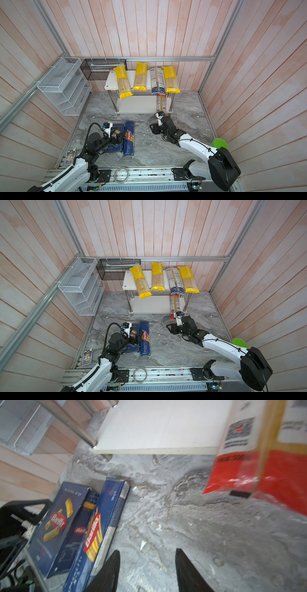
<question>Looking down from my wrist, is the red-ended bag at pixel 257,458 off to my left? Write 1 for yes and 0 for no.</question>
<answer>0</answer>
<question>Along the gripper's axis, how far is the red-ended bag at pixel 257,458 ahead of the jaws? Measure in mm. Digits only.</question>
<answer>42</answer>
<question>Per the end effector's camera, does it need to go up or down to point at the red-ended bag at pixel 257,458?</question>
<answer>up</answer>
